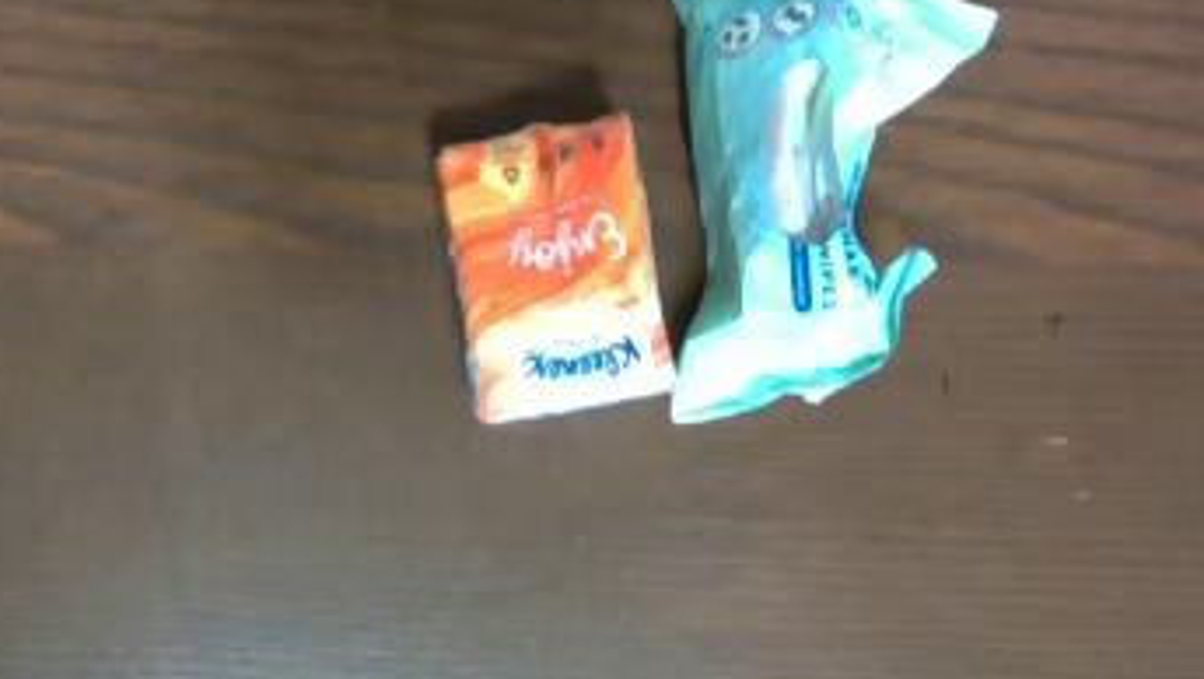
Where would the teal wrapper at (803,187) land, top or bottom, once the image is given a quarter-turn counterclockwise? Answer: top
If the orange packet at (551,264) were pulled directly toward the teal wrapper at (803,187), would it move to the right or left in the image? Answer: right
